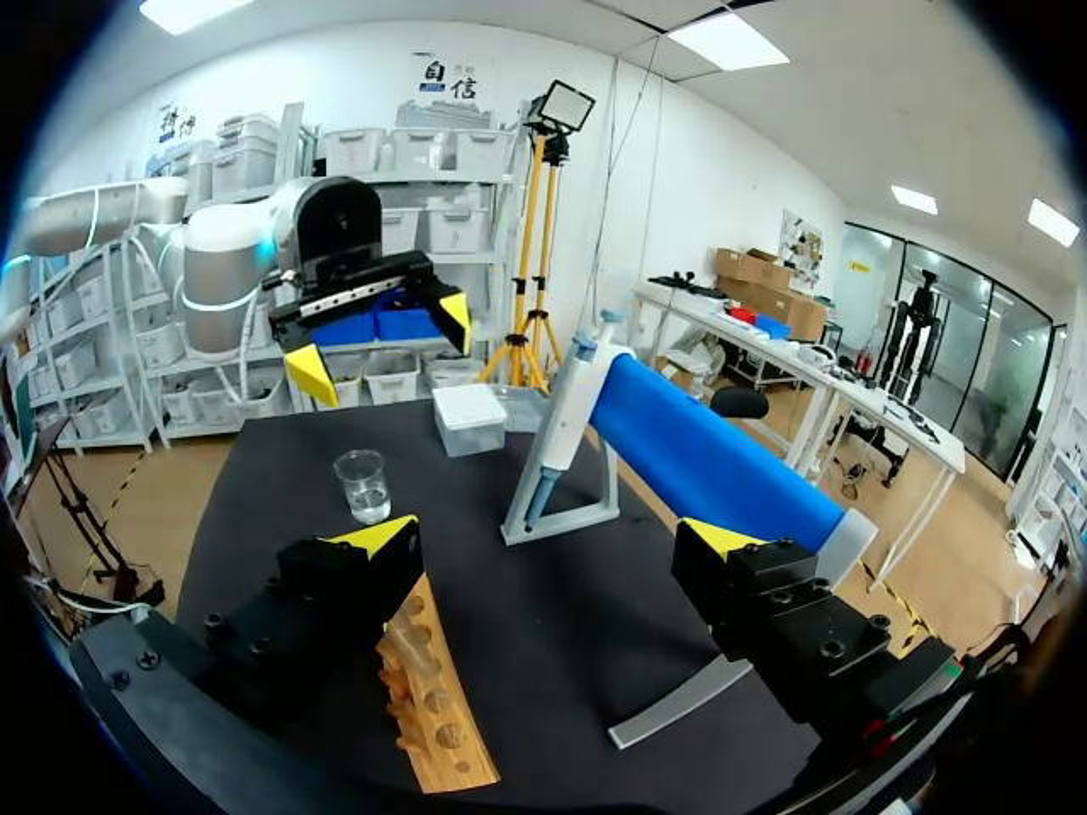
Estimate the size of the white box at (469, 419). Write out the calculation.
Actual span ~ 11.4 cm
Endpoints: (436, 424), (505, 414)
Span in pixels = sqrt((505 - 436)**2 + (424 - 414)**2) = 70 px
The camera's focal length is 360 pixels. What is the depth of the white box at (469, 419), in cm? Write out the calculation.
Depth = focal length * actual span / span in pixels = 360 * 11.4 / 70 = 58.6 cm
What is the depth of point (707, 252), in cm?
289.5
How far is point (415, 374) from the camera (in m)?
1.810
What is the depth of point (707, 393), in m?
2.320
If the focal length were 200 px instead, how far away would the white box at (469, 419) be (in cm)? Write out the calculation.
Depth = focal length * actual span / span in pixels = 200 * 11.4 / 70 = 32.6 cm
